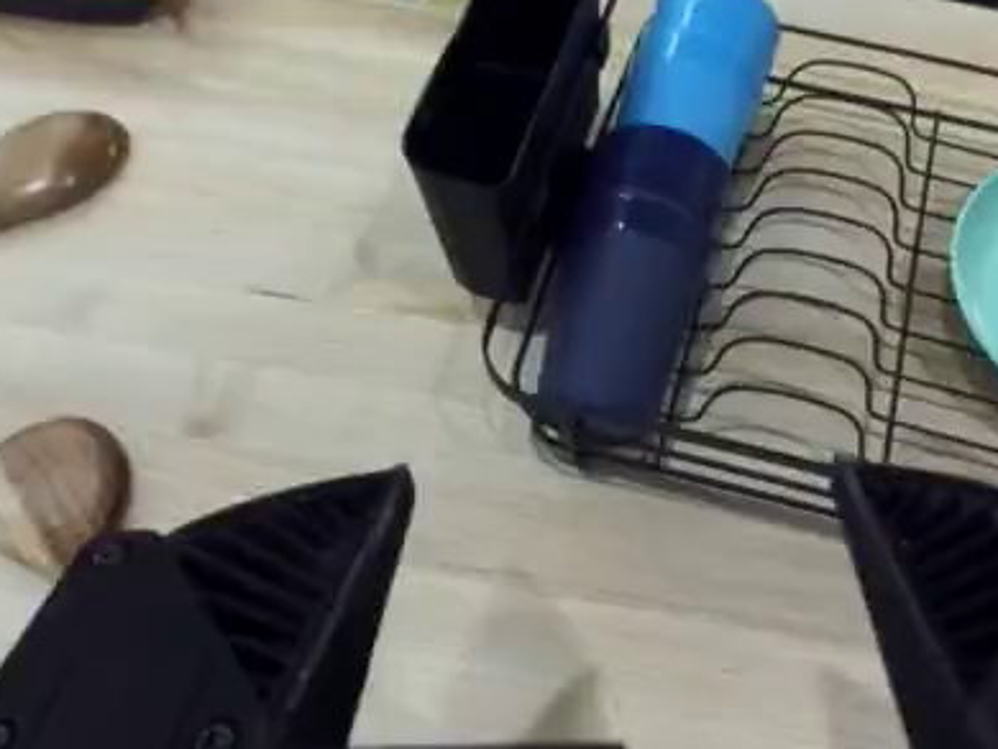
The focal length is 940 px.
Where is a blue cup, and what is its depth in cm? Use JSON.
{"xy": [710, 39], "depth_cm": 48.2}
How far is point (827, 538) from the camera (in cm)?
45.9
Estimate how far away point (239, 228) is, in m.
0.532
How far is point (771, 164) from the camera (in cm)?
56.0
